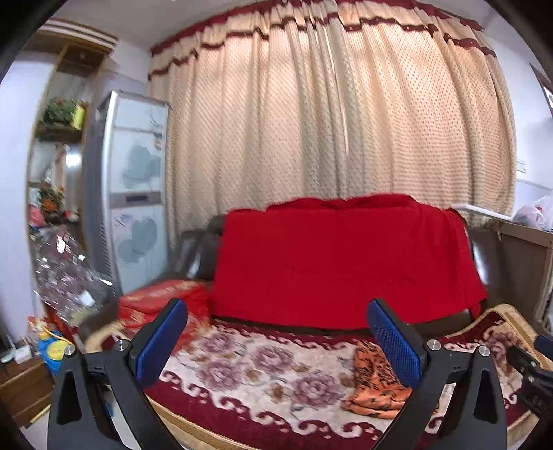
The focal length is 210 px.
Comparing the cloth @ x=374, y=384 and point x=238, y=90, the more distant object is point x=238, y=90.
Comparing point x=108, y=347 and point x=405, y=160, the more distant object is point x=405, y=160.
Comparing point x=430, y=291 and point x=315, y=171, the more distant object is point x=315, y=171.
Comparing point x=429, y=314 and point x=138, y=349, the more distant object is point x=429, y=314.
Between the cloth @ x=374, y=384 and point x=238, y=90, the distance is 1.472 m.
